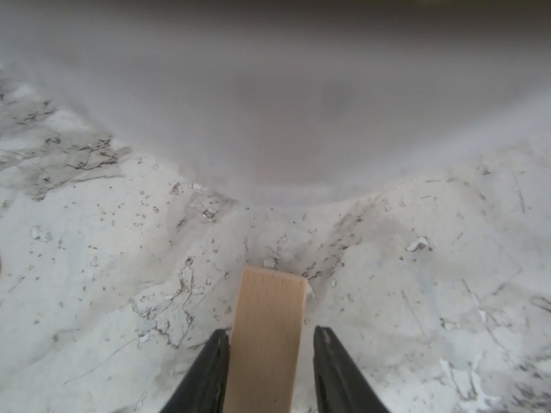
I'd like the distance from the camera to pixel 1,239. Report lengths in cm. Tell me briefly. 11.7 cm, roughly.
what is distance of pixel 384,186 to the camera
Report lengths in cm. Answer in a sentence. It's roughly 13.0 cm from the lens.
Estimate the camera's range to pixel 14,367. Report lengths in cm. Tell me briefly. 10.7 cm from the camera.
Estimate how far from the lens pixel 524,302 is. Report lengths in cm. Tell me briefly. 12.2 cm, roughly.
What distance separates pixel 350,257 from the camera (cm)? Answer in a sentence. That's 12.3 cm.
